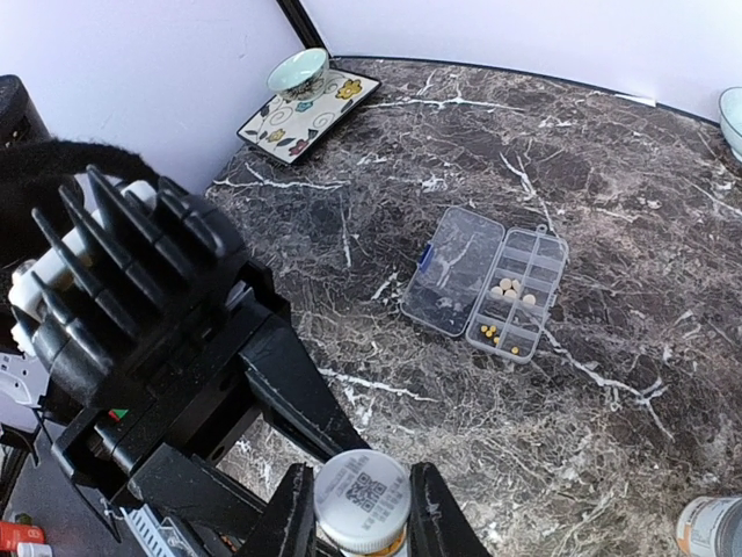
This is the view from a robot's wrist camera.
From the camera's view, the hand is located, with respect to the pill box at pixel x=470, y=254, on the left.
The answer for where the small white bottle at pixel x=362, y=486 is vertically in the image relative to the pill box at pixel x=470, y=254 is down.
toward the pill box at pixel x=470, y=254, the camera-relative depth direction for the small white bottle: farther
